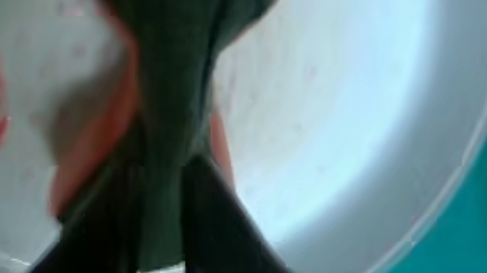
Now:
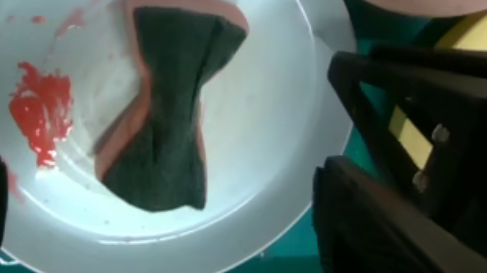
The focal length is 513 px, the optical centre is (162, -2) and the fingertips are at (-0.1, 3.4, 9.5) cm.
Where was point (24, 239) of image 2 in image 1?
out of view
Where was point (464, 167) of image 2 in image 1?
out of view
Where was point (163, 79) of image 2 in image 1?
[146, 45]
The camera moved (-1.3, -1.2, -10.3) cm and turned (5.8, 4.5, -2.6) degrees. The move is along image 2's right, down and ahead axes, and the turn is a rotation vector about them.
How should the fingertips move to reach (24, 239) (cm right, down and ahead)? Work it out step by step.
Same point in image 1: out of view, so can't triangulate
Depth ≈ 23.5 cm
Right of the camera = (x − centre x) × depth ÷ focal length = (24 − 162) × 23.5 ÷ 513 = -6.3 cm
Down from the camera = (y − centre y) × depth ÷ focal length = (239 − (-2)) × 23.5 ÷ 513 = 11.0 cm
From the fingertips = (right, down, depth) − fingertips = (-6.3, 11.0, 23.5) − (-0.1, 3.4, 9.5) = (-6.2, 7.6, 14.0) cm
Between the fingers? no
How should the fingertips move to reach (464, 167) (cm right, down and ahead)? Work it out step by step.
Same point in image 1: out of view, so can't triangulate
Depth ≈ 15.8 cm
Right of the camera = (x − centre x) × depth ÷ focal length = (464 − 162) × 15.8 ÷ 513 = 9.3 cm
Down from the camera = (y − centre y) × depth ÷ focal length = (167 − (-2)) × 15.8 ÷ 513 = 5.2 cm
From the fingertips = (right, down, depth) − fingertips = (9.3, 5.2, 15.8) − (-0.1, 3.4, 9.5) = (9.4, 1.8, 6.3) cm
Between the fingers? no
